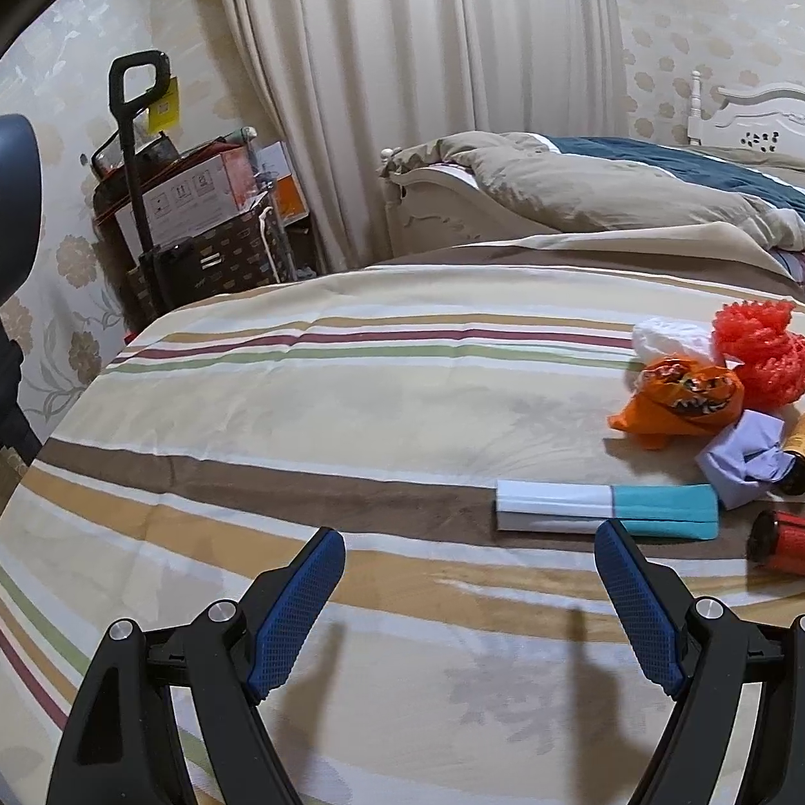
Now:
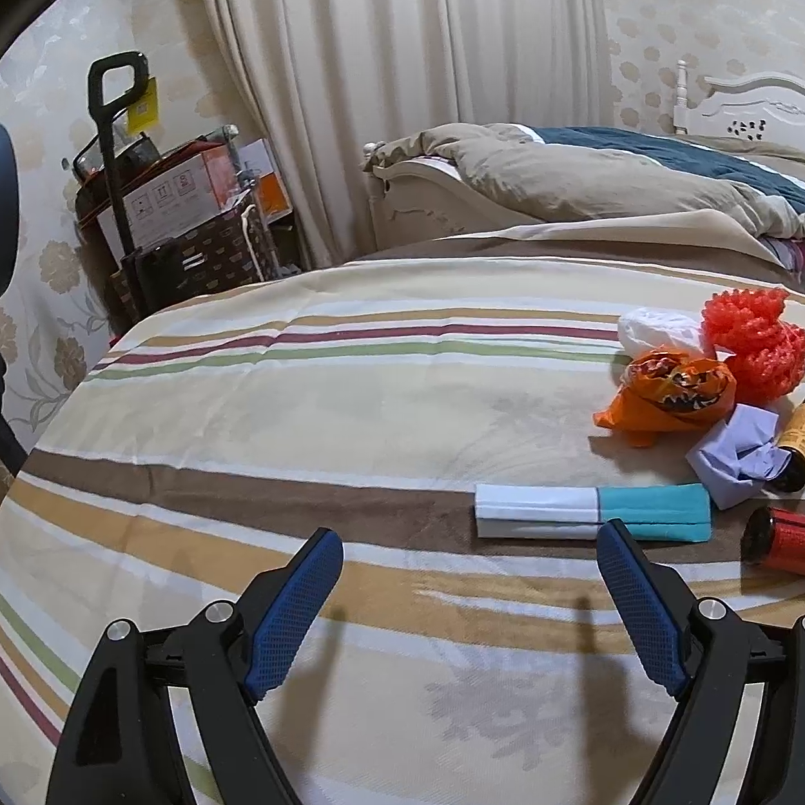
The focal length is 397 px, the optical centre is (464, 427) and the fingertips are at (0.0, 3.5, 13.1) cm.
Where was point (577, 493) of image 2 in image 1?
[593, 490]
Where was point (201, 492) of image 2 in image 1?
[223, 483]
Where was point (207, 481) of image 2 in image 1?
[230, 472]
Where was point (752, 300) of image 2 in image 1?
[760, 311]
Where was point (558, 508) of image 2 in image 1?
[575, 504]
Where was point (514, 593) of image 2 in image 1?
[531, 584]
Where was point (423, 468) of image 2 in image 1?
[444, 465]
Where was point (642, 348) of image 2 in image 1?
[656, 355]
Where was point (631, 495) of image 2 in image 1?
[643, 494]
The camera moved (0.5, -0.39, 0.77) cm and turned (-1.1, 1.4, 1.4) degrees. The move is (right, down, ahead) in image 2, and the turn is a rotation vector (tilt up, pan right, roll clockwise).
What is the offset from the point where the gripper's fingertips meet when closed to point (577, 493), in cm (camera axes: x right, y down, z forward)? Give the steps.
In image 1: (593, 490)
Lens distortion: small
Corrected for the turn = (593, 490) rotated by (1.1, -1.4, -1.4) degrees = (583, 479)
Shift in y = 479 - 493 = -14 px
Pixels from centre = 479 - 427 = 52 px
Depth = (focal length × move down - pixels from centre × move ahead) / shift = (397 × (-0.39) - 52 × 0.77) / (-14) = (-154.83 - 40.04) / (-14) = -194.87 / (-14) = 13.9 cm
Right of the camera ≈ 4.1 cm
Down from the camera ≈ 2.4 cm
Offset = (right, down, depth) - fingertips = (4.1, 2.4, 13.9) - (0.0, 3.5, 13.1) = (4.1, -1.1, 0.8) cm
Between the fingers? maybe
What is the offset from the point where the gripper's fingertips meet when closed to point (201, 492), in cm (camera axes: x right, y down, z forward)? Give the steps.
In image 1: (223, 483)
Lens distortion: too large to triangulate
Depth by eye ≈ 16.7 cm
Right of the camera ≈ -13.4 cm
Down from the camera ≈ 3.3 cm
Offset = (right, down, depth) - fingertips = (-13.4, 3.3, 16.7) - (0.0, 3.5, 13.1) = (-13.4, -0.2, 3.6) cm
Between the fingers? no
